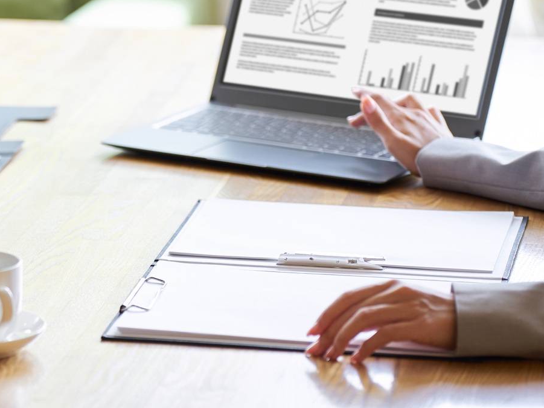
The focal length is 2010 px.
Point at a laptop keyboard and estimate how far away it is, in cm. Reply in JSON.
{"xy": [282, 132], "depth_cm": 198.6}
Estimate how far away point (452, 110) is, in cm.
197.3
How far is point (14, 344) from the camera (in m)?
1.486
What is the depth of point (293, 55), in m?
2.060
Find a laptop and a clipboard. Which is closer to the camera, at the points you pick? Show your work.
Laptop: pixel (343, 43), depth ≈ 203.9 cm
Clipboard: pixel (269, 284), depth ≈ 159.9 cm
Comparison: 159.9 < 203.9
Closer: clipboard
